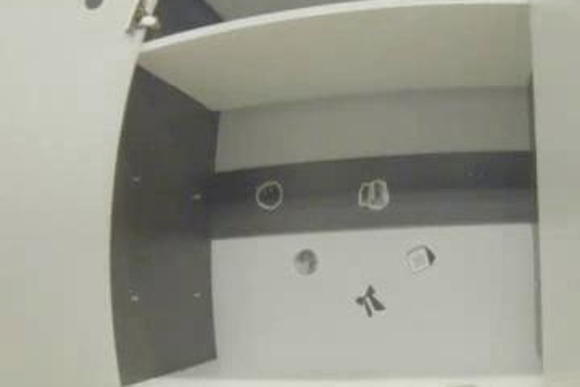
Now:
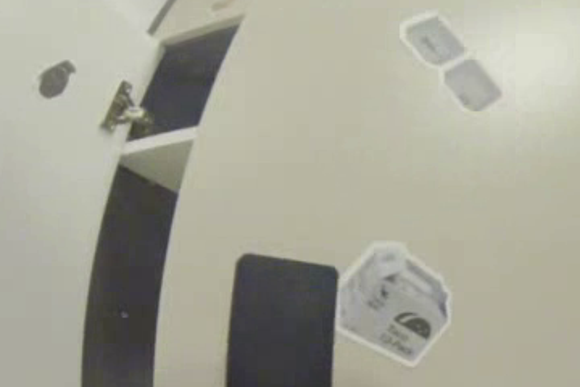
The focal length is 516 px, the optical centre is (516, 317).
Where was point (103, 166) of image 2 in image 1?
[127, 63]
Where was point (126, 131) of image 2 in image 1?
[143, 34]
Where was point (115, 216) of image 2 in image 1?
[134, 105]
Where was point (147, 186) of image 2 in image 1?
[152, 79]
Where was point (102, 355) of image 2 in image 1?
[126, 216]
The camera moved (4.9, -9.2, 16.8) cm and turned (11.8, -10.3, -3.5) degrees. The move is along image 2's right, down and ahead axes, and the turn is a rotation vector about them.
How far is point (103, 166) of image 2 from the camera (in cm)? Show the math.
Match in image 1: (127, 63)
Lens distortion: too large to triangulate
Estimated depth ≈ 34.9 cm
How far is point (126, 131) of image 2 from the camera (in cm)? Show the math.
Match in image 1: (143, 34)
Lens distortion: too large to triangulate
Estimated depth ≈ 36.7 cm
